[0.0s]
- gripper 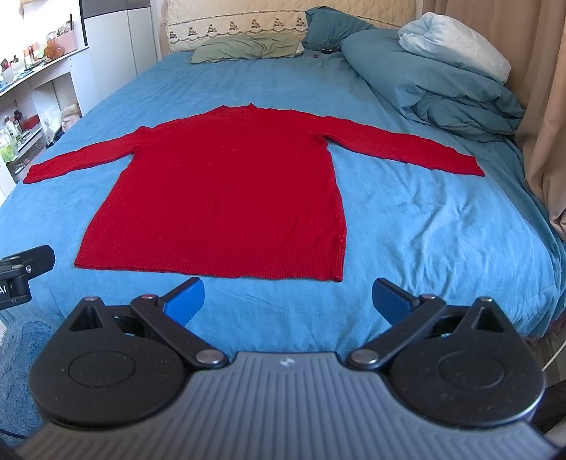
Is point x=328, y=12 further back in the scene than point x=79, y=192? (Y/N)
Y
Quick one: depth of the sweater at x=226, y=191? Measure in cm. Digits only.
40.0
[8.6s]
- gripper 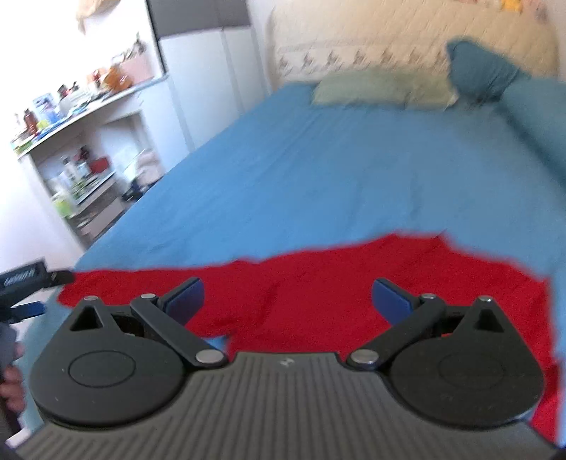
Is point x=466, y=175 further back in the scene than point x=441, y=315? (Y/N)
Y
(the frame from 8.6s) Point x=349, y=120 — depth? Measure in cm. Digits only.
90.0
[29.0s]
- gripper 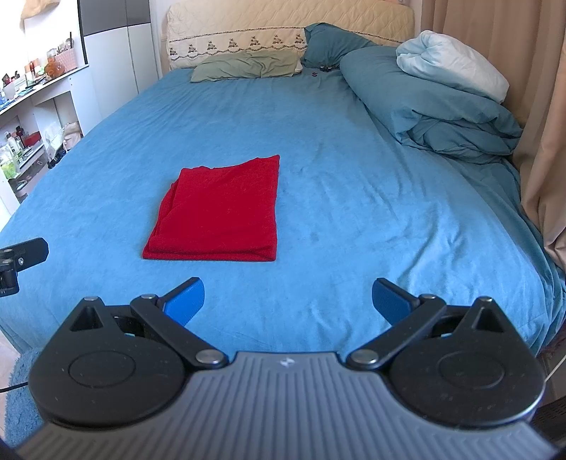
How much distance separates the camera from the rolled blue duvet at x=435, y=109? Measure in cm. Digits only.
66.9
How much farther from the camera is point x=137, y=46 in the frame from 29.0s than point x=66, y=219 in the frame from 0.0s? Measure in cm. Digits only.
100.3
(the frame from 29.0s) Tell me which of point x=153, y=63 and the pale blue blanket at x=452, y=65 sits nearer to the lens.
pale blue blanket at x=452, y=65
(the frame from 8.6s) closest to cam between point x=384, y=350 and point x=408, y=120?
point x=384, y=350
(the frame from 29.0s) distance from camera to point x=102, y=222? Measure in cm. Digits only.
49.0
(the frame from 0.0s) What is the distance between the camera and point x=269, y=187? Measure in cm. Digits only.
41.2
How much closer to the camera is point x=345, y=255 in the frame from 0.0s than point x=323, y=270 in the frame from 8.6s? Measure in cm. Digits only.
6.0
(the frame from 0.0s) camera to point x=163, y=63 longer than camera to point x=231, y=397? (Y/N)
Y
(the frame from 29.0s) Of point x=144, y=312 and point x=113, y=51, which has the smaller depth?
point x=144, y=312
